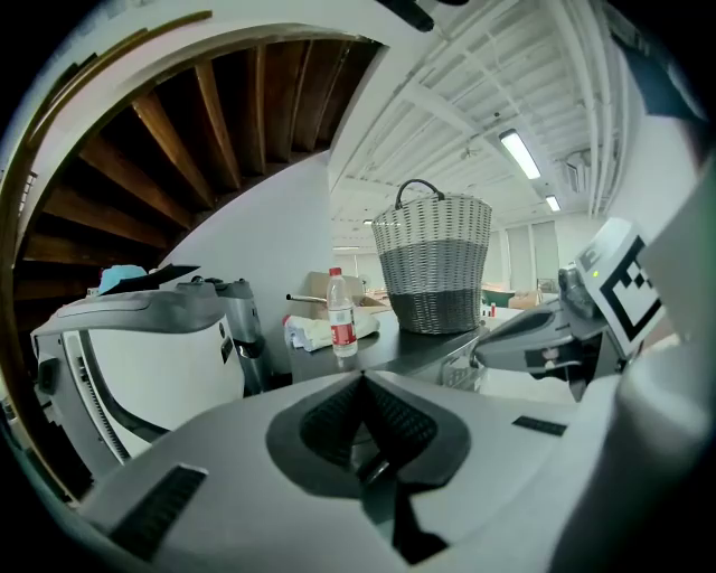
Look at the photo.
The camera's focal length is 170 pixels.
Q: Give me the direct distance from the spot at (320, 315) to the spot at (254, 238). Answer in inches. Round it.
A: Best guess: 40 inches.
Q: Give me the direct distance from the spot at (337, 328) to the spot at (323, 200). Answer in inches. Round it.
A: Best guess: 66 inches.
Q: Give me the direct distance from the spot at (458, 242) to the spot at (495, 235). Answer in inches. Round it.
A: Best guess: 226 inches.
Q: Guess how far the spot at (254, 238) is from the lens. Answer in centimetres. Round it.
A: That's 138 centimetres.
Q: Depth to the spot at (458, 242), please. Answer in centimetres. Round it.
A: Somewhere near 44 centimetres.
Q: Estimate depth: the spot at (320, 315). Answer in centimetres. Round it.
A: The spot at (320, 315) sits about 102 centimetres away.
